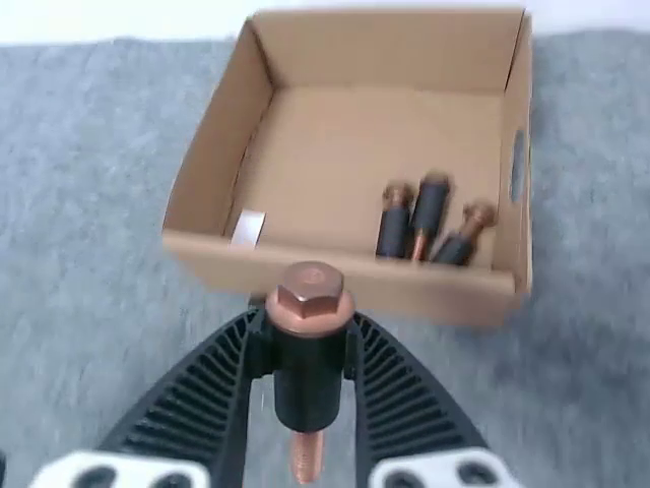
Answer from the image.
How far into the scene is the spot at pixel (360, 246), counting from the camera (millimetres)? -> 303 millimetres.
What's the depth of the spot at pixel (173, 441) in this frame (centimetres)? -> 8.0 centimetres.
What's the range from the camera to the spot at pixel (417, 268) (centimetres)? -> 21.9 centimetres.
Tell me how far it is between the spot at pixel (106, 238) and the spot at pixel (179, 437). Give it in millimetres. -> 296 millimetres.
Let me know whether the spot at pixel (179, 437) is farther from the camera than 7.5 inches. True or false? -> False.
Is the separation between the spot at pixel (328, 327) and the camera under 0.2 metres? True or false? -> True.
